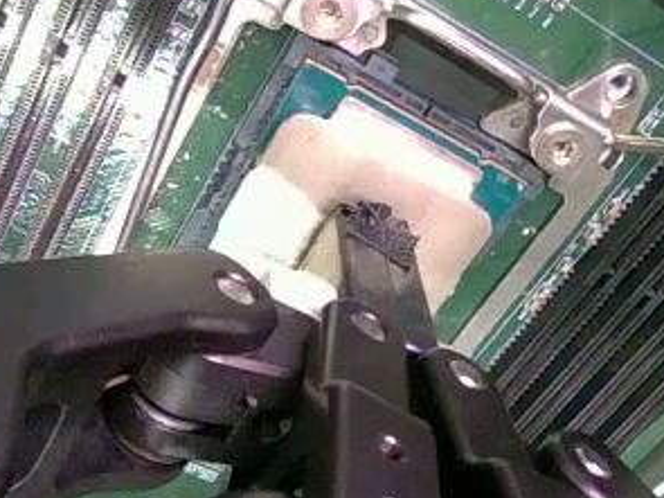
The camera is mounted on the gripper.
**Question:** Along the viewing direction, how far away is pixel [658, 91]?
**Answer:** Seen from the camera, pixel [658, 91] lies at a depth of 15.8 cm.

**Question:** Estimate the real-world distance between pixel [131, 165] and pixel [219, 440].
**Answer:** Pixel [131, 165] and pixel [219, 440] are 6.3 cm apart.

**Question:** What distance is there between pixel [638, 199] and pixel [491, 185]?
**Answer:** As the crow flies, pixel [638, 199] to pixel [491, 185] is 2.9 cm.

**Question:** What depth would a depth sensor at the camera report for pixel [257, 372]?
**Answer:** The camera is separated from pixel [257, 372] by 11.1 cm.

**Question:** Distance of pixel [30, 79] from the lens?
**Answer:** Seen from the camera, pixel [30, 79] lies at a depth of 14.7 cm.

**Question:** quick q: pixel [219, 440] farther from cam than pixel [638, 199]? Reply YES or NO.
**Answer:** NO.

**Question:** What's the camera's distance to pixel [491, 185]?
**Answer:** Seen from the camera, pixel [491, 185] lies at a depth of 15.8 cm.

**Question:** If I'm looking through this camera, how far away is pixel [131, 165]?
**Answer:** From the lens, pixel [131, 165] is about 15.6 cm away.

